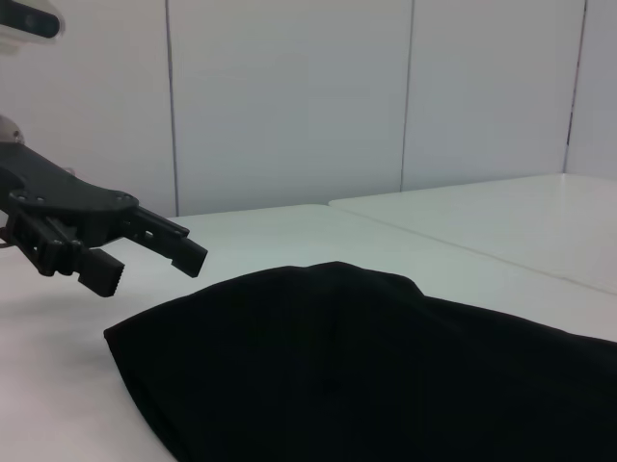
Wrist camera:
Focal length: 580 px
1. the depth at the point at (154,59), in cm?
77.5cm.
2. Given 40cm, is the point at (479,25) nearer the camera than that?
Nope.
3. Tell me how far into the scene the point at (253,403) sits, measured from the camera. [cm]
32.4cm.
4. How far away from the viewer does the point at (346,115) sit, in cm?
92.9cm.
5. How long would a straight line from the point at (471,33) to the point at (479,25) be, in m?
0.020m.
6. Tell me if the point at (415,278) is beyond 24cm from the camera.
Yep.
